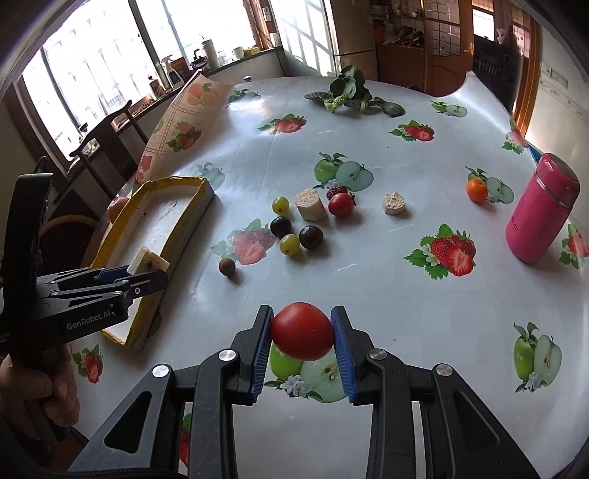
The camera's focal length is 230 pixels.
Split the photo with one vertical cut so the orange fruit at (477, 192) and the pale cut chunk at (309, 205) land in different parts: is the orange fruit at (477, 192) in the right or left part?
(A) right (B) left

(A)

To guide a person at the camera from the red tomato at (301, 331) to the orange fruit at (477, 192), do I say go left or right?
(A) left (B) right

(B)

Sorting objects by depth in ascending order, with depth measured from the camera, which comes last, the pale cut chunk at (309, 205) or the red tomato at (301, 331)?
(A) the pale cut chunk (B) the red tomato

(A)

Measuring sideways from the yellow-rimmed tray at (160, 217), which edge of the frame, right or left, could a ruler reach only in the longest distance?
(A) right (B) left

(A)

Suppose you list the objects from nearest to farthest relative to the camera. Is the red tomato at (301, 331) listed later than the pale cut chunk at (309, 205)?
(A) no (B) yes

(A)

